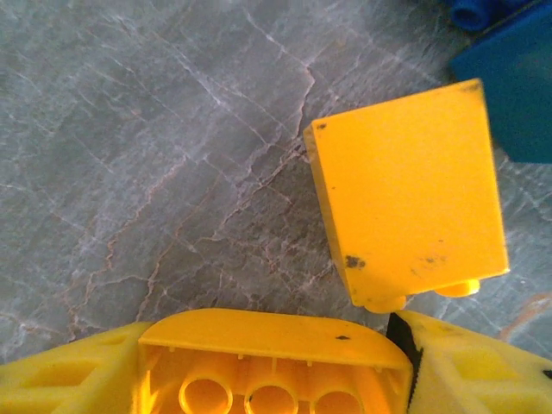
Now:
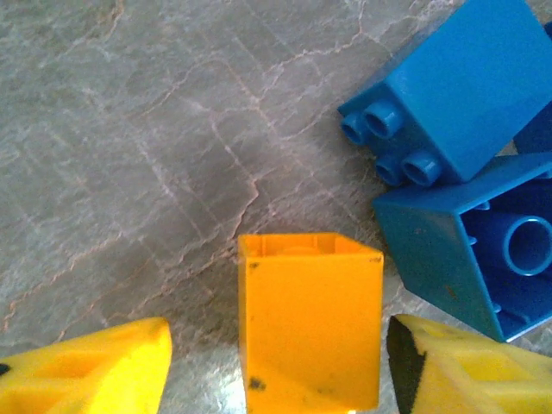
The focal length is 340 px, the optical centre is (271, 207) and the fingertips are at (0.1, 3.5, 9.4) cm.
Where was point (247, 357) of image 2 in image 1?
[337, 234]
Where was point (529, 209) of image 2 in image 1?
out of view
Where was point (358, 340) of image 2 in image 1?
[467, 192]
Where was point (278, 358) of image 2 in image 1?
[372, 227]
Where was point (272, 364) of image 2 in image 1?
[368, 235]
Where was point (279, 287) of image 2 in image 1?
[355, 145]
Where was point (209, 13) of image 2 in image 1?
out of view
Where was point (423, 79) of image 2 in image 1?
out of view
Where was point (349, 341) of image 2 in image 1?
[456, 194]
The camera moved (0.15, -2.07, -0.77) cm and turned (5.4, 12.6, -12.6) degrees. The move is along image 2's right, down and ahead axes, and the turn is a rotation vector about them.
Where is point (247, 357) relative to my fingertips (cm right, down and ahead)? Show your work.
Match in image 1: (337, 234)
Lens distortion: small
Corrected for the turn = (337, 234) rotated by (-5.4, -12.6, 12.6) degrees = (251, 271)
Parallax in y = 271 − 357 = -86 px
Pixels from centre = 271 − 207 = 64 px
Depth = (focal length × move down − pixels from centre × move ahead) / parallax = (340 × (-2.07) − 64 × (-0.77)) / (-86) = (-703.8 − (-49.28)) / (-86) = -654.52 / (-86) = 7.6 cm
Right of the camera = (x − centre x) × depth / focal length = (247 − 271) × 7.6 / 340 = -0.5 cm
Down from the camera = (y − centre y) × depth / focal length = (357 − 207) × 7.6 / 340 = 3.4 cm
Offset = (right, down, depth) − fingertips = (-0.5, 3.4, 7.6) − (0.1, 3.5, 9.4) = (-0.6, -0.1, -1.8) cm
Would the fingertips close on that exact spot? yes
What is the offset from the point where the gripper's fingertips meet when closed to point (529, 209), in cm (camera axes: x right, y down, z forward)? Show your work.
Match in image 1: out of view, so can't triangulate
Estimated depth ≈ 8.1 cm
Right of the camera = (x − centre x) × depth / focal length = (529 − 271) × 8.1 / 340 = 6.1 cm
Down from the camera = (y − centre y) × depth / focal length = (209 − 207) × 8.1 / 340 = 0.0 cm
Offset = (right, down, depth) − fingertips = (6.1, 0.0, 8.1) − (0.1, 3.5, 9.4) = (6.0, -3.5, -1.3) cm
Would the fingertips close on that exact spot? no
